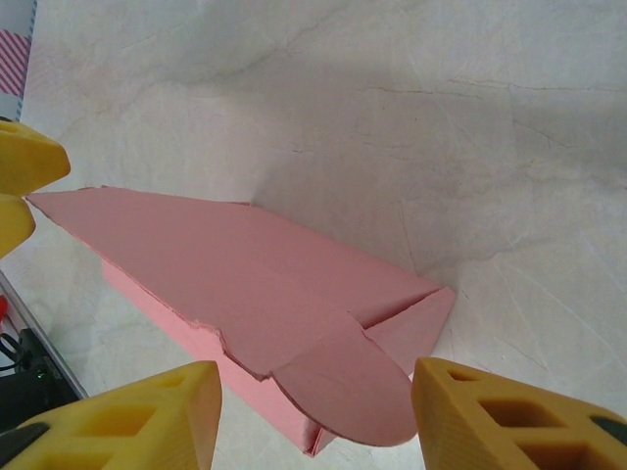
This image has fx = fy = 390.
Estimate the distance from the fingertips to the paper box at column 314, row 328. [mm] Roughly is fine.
20
